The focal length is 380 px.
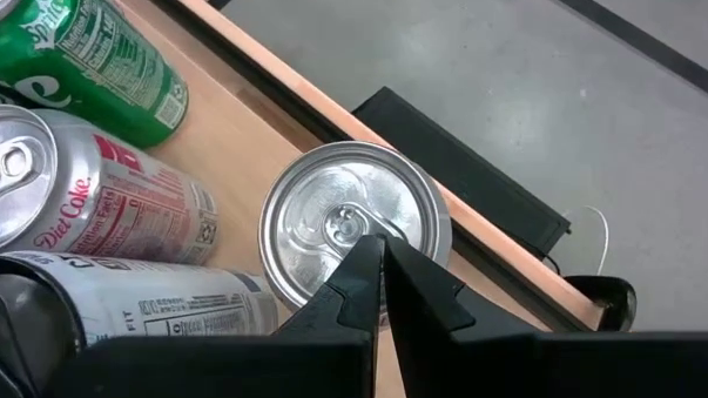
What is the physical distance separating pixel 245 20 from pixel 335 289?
162.8cm

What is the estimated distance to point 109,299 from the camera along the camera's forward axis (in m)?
0.094

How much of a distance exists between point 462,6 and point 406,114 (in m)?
0.869

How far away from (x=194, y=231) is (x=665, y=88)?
1.570 meters

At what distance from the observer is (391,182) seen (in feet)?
0.443

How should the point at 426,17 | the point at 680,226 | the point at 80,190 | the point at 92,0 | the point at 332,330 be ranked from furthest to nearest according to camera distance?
the point at 426,17, the point at 680,226, the point at 92,0, the point at 80,190, the point at 332,330

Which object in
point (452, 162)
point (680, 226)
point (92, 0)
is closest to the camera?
point (92, 0)

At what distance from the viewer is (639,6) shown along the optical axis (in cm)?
131.7

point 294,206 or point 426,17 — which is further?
point 426,17

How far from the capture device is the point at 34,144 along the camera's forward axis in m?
0.132

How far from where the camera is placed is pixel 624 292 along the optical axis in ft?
1.076

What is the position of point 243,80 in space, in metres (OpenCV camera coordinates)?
(-0.127, -0.136, 0.433)

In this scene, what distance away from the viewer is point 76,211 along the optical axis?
0.434 ft

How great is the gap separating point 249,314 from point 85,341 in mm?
89

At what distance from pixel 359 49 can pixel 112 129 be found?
129.6 cm

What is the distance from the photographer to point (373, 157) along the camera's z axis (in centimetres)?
13.9

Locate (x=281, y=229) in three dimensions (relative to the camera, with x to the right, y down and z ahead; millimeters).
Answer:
(-25, 10, 131)

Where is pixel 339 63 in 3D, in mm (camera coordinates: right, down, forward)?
(-52, -498, 1391)

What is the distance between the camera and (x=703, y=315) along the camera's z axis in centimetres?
108.8

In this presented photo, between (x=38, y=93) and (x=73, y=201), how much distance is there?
81 millimetres

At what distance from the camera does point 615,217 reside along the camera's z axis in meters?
1.173

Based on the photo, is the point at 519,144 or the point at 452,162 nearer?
the point at 452,162

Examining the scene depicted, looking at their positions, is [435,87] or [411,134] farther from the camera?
[435,87]
